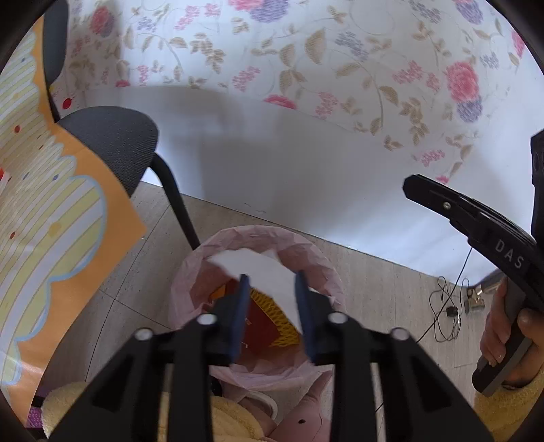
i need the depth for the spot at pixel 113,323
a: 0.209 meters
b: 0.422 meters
b

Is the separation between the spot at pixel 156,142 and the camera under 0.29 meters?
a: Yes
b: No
a

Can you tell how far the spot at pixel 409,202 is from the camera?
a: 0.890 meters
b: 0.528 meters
b

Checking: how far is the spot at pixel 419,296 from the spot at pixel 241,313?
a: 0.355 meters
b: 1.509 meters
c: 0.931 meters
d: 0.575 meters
c

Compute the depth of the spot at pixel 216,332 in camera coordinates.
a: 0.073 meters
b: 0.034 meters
a

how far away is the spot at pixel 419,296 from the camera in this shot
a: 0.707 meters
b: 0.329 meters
a

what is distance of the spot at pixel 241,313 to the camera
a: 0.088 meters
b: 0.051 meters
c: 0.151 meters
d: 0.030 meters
a

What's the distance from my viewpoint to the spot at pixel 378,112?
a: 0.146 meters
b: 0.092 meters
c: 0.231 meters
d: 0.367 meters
d

